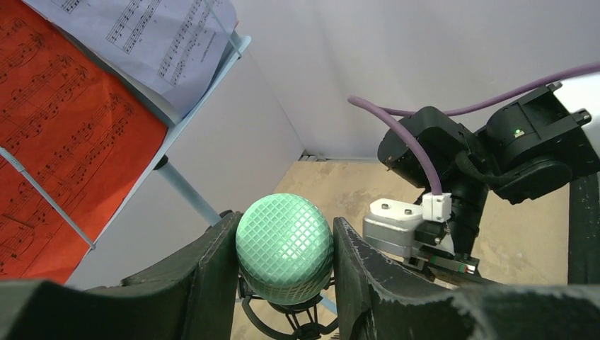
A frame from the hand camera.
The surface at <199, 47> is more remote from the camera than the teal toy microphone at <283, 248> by 26.1 centimetres.
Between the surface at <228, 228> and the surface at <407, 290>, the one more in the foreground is the surface at <407, 290>.
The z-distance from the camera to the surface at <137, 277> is 7.6 centimetres.
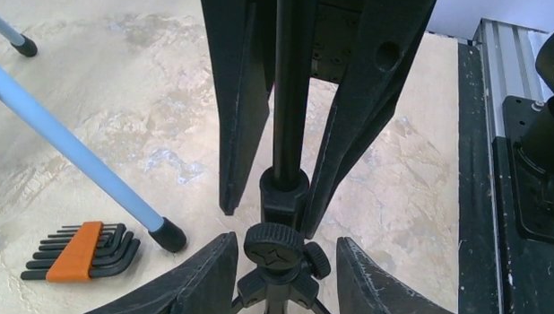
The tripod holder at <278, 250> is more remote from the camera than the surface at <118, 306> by 5.9 centimetres.
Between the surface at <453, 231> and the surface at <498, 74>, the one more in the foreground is the surface at <453, 231>.
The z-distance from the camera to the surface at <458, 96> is 46.0 centimetres.
